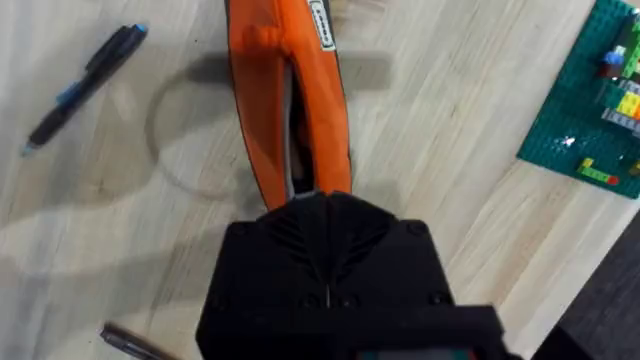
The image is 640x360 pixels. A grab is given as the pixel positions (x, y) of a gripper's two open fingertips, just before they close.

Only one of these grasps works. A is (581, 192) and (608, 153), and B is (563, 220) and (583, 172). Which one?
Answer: A

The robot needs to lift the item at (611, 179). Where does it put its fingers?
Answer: [[583, 185], [599, 159]]

